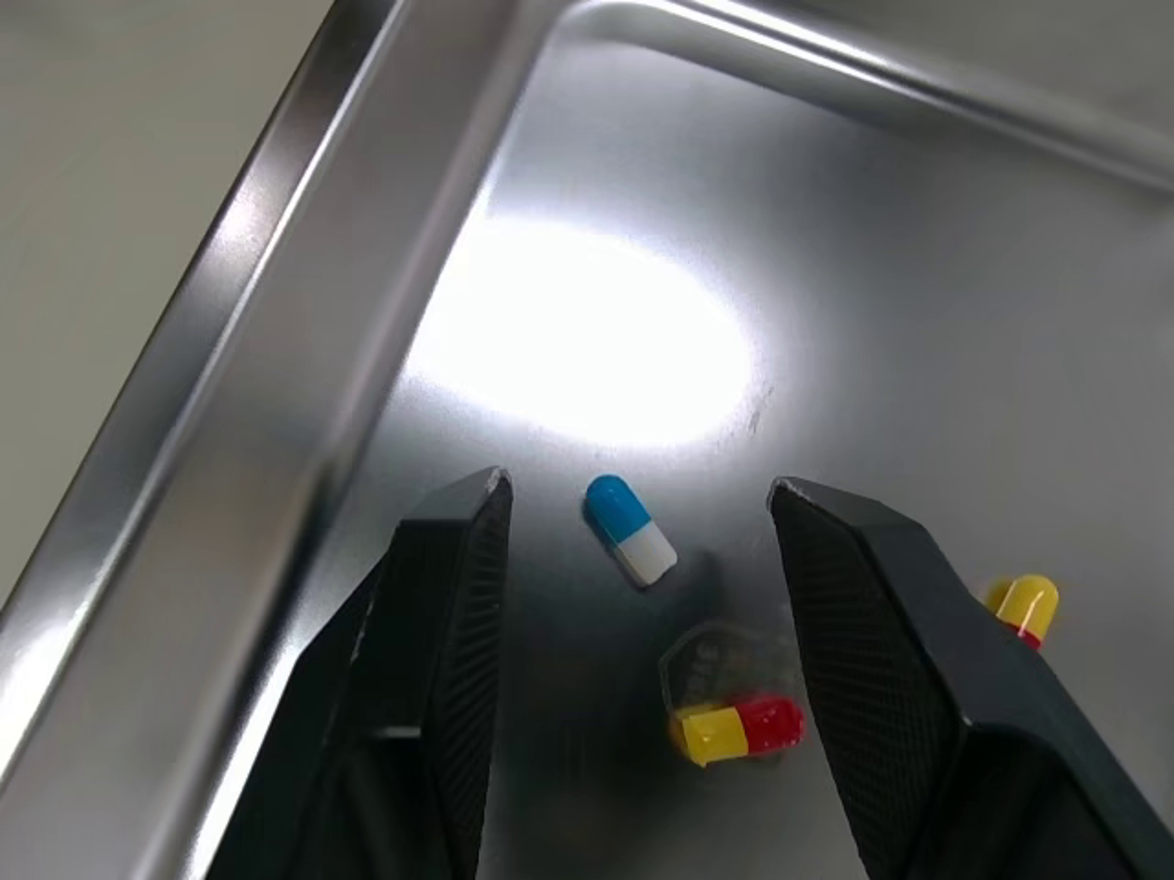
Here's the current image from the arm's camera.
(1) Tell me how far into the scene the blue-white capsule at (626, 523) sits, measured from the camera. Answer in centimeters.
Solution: ~11.8 cm
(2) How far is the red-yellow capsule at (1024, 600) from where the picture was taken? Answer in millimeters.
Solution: ~124 mm
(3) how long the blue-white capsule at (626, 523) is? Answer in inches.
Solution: ~0.8 in
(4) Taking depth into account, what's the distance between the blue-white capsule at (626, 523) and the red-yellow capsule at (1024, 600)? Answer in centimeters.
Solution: ~7.1 cm
